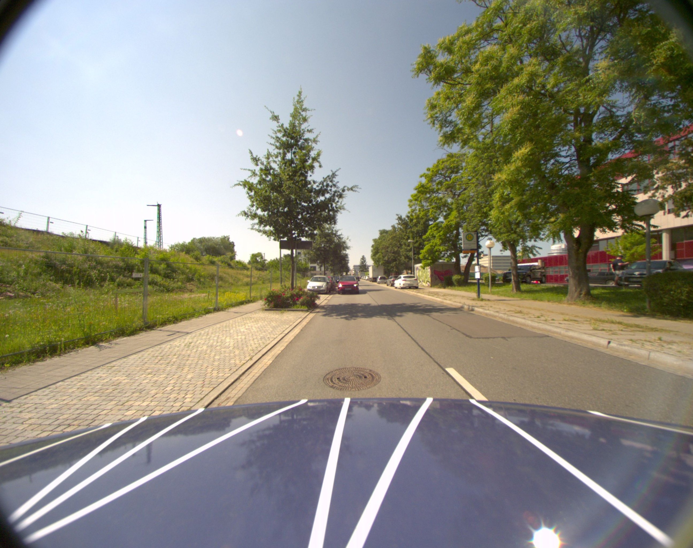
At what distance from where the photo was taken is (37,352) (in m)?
4.48

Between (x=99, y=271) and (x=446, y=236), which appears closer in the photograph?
(x=99, y=271)

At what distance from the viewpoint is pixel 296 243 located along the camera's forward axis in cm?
1246

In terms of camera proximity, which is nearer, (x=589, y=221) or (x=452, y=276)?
(x=589, y=221)

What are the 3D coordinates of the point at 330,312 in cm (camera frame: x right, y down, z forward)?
(-77, 163, 1105)

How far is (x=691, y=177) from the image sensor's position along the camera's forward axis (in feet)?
18.0

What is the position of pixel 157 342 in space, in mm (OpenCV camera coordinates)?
(-4712, 1633, 6015)

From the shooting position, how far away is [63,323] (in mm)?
6176

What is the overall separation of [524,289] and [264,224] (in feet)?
55.9

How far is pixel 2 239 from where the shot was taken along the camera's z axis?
16788 millimetres

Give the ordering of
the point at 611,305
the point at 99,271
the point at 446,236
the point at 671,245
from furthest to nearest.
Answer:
1. the point at 671,245
2. the point at 446,236
3. the point at 99,271
4. the point at 611,305

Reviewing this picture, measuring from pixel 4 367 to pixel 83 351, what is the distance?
3.96 ft

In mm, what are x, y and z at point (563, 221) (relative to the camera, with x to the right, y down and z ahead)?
(7744, -1969, 8731)

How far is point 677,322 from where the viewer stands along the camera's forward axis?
6.68m

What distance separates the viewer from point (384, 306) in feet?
41.5

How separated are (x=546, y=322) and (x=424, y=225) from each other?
33.1 meters

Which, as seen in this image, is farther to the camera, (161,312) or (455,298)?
(455,298)

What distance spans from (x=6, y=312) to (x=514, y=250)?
22.2 m

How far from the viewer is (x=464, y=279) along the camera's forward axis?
22191 millimetres

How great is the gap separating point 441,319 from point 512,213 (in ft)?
20.7

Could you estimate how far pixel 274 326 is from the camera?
7972 mm

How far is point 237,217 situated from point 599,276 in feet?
124

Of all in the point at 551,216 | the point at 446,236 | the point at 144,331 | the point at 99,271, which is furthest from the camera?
the point at 446,236
